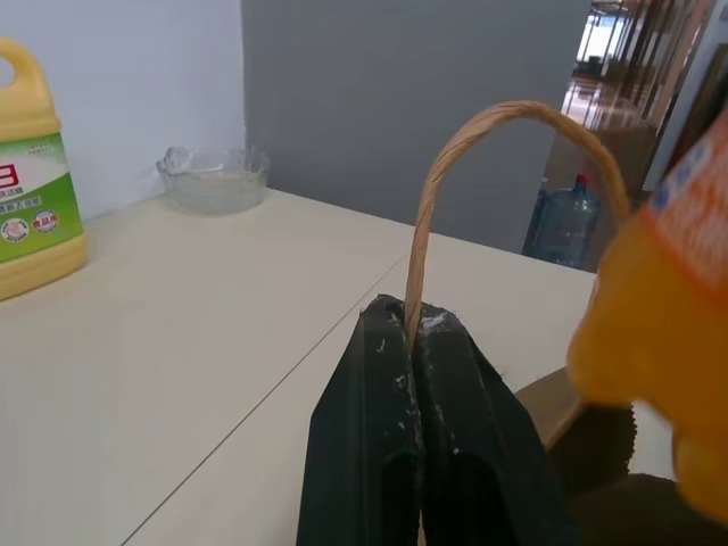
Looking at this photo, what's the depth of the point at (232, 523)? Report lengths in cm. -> Estimated at 26.4 centimeters.
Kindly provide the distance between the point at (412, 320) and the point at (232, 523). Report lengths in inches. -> 9.7 inches or so.
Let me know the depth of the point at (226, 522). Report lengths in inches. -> Depth: 10.4 inches.
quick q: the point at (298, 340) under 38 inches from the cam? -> Yes.
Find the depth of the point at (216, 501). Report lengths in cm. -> Looks like 27.5 centimeters.
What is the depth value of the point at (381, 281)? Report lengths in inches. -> Roughly 20.6 inches from the viewpoint.
